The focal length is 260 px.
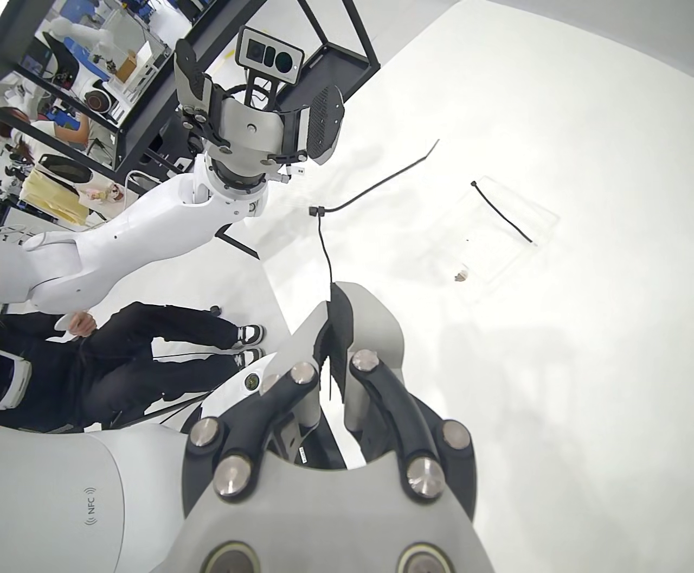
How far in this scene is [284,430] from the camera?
0.073 m

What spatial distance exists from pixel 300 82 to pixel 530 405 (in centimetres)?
110.4

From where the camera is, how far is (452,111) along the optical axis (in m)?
0.371

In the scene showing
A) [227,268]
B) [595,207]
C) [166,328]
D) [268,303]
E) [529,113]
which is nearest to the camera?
[595,207]

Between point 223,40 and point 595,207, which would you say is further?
point 223,40

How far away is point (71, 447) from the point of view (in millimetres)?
298

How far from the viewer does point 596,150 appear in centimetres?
26.0

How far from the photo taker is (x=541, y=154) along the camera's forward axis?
0.291 meters

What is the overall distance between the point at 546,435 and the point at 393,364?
0.250 metres

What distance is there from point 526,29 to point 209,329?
1.189 metres

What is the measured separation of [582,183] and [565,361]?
0.193m

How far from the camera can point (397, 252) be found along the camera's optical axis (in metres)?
0.357

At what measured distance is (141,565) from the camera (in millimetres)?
275

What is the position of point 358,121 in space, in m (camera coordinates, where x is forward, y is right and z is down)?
(0.467, 0.044, -0.302)

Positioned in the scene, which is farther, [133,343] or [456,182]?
[133,343]

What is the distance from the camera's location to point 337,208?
0.433 metres

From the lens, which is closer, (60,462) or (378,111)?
(60,462)

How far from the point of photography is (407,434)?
0.204 ft

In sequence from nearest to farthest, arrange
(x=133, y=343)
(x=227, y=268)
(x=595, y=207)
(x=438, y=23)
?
(x=595, y=207)
(x=438, y=23)
(x=133, y=343)
(x=227, y=268)

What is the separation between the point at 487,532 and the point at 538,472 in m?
0.074

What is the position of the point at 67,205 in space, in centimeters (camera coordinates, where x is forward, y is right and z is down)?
(152.7, -164.5, -50.6)

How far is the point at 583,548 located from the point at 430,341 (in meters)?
0.218

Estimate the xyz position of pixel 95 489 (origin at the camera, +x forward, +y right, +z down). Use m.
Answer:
(0.279, -0.272, 0.232)
